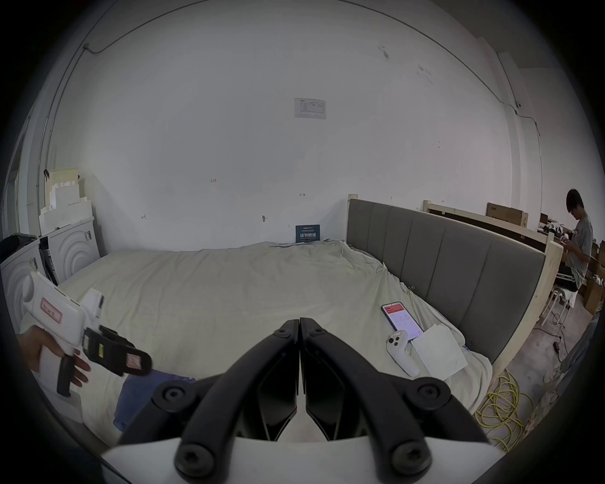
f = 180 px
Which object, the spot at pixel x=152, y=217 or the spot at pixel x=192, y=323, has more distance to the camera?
spot at pixel x=152, y=217
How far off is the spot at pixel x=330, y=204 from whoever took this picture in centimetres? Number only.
125.7
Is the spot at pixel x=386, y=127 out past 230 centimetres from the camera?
no
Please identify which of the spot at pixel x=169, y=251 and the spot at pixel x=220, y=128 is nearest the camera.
spot at pixel x=220, y=128
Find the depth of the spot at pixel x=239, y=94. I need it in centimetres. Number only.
90.9
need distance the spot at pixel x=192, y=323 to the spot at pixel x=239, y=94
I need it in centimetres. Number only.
136.0
